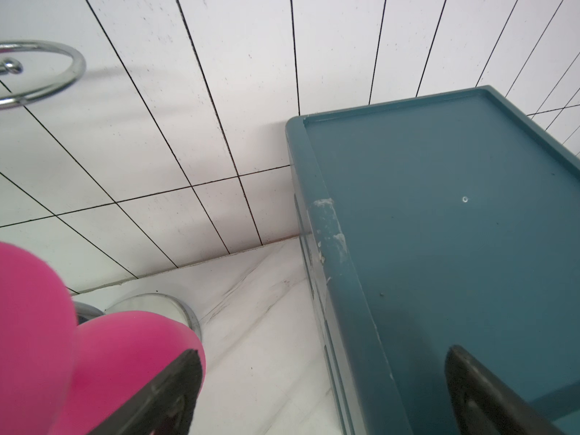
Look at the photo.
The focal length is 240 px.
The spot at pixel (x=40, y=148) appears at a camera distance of 23.2 centimetres.
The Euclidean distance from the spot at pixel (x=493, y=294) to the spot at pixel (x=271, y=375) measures 25.8 centimetres.
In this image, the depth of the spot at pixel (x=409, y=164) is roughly 15.0 centimetres.
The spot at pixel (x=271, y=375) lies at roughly 28.7 centimetres from the camera.
